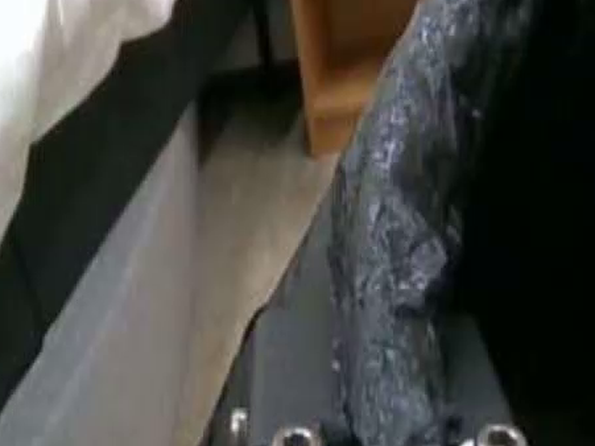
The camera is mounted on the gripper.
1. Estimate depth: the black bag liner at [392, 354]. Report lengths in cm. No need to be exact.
10cm
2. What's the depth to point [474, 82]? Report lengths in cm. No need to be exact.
12cm
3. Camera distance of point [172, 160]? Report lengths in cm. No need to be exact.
78cm
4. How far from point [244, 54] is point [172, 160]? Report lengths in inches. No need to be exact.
27in
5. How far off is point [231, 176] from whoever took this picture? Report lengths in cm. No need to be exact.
116cm
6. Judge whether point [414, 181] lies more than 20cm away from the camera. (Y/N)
N
